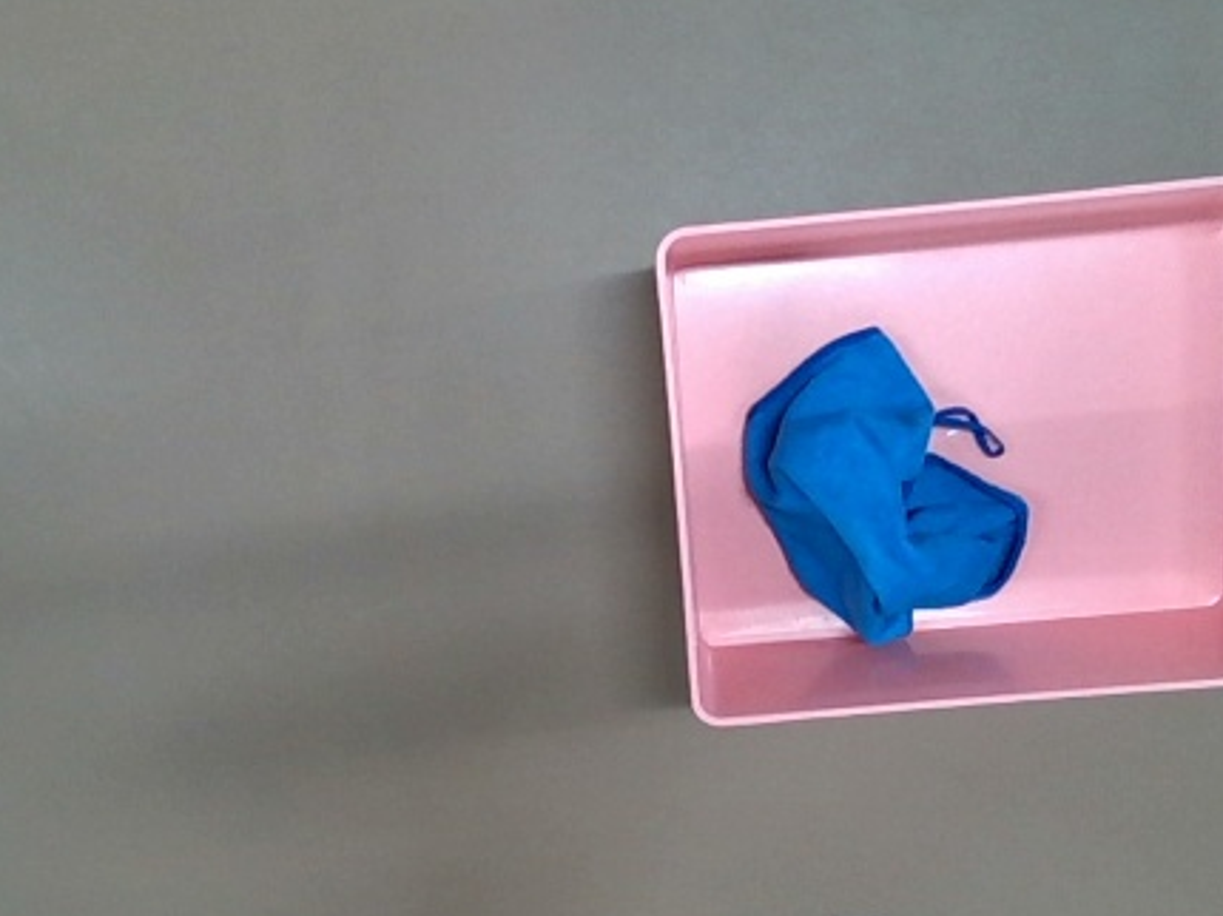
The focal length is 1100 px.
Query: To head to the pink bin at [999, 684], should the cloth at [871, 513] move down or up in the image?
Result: Down
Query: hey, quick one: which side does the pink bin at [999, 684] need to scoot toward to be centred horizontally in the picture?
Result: Left
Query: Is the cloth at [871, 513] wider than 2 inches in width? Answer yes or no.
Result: Yes
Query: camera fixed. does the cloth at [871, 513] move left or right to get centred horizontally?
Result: Left
